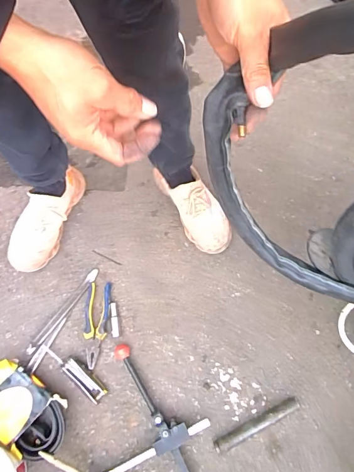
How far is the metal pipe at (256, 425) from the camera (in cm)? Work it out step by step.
Opposite edges: (215, 448), (298, 400)
Real size across the line of sight ≈ 20.1 cm
Size in pixels = √((298 - 215)² + (448 - 400)²) = 96 px
Focal length ≈ 360 px
Depth = focal length × real size / size in pixels = 360 × 20.1 / 96 = 75.4 cm
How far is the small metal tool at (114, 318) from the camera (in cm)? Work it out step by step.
Opposite edges: (113, 302), (115, 338)
Real size across the line of sight ≈ 8.4 cm
Size in pixels = √((115 - 113)² + (338 - 302)²) = 36 px
Depth = focal length × real size / size in pixels = 360 × 8.4 / 36 = 84.0 cm
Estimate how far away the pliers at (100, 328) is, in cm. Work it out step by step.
Opposite edges: (111, 285), (87, 368)
Real size across the line of sight ≈ 19.8 cm
Size in pixels = √((111 - 87)² + (368 - 285)²) = 86 px
Depth = focal length × real size / size in pixels = 360 × 19.8 / 86 = 82.9 cm
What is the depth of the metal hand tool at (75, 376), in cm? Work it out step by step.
Opposite edges: (45, 346), (98, 403)
Real size across the line of sight ≈ 17.0 cm
Size in pixels = √((98 - 45)² + (403 - 346)²) = 78 px
Depth = focal length × real size / size in pixels = 360 × 17.0 / 78 = 78.5 cm
